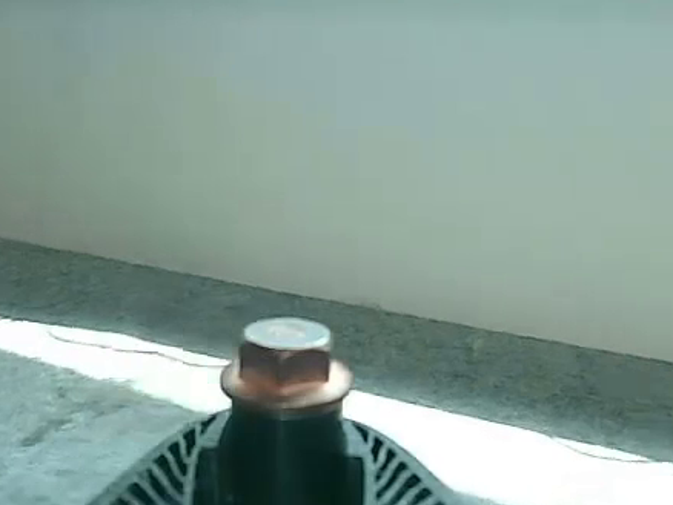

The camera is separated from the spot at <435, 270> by 19.5 in.
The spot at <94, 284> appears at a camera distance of 22.2 in.
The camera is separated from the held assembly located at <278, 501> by 4.4 in.
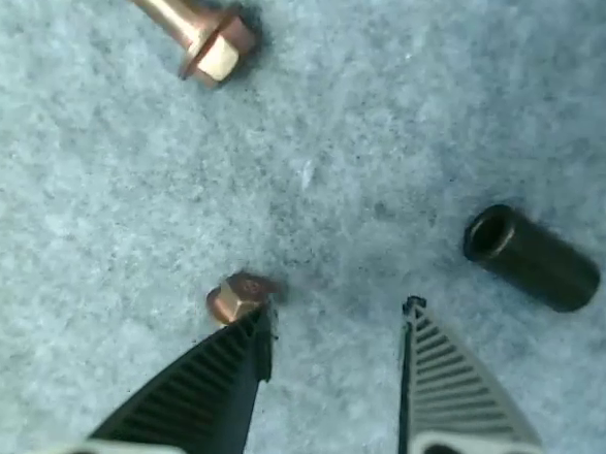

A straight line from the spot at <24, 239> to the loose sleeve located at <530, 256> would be 5.5 in long.
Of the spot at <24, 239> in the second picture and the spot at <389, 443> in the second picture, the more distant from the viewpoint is the spot at <389, 443> in the second picture.
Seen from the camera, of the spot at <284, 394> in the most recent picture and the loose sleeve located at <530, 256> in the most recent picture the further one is the spot at <284, 394> in the most recent picture.
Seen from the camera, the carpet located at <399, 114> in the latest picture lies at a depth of 4.7 in.
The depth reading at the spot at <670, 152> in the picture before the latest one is 16.2 in.
